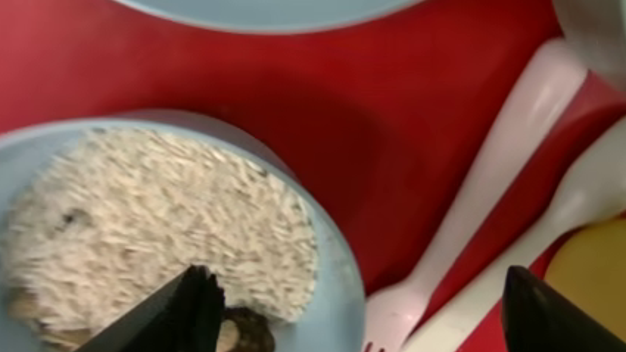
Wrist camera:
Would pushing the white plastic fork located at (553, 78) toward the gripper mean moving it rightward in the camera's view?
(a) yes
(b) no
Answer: (b)
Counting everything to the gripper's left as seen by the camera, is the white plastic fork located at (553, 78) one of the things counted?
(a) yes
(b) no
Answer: (b)
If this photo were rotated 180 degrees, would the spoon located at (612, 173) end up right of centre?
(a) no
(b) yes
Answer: (a)
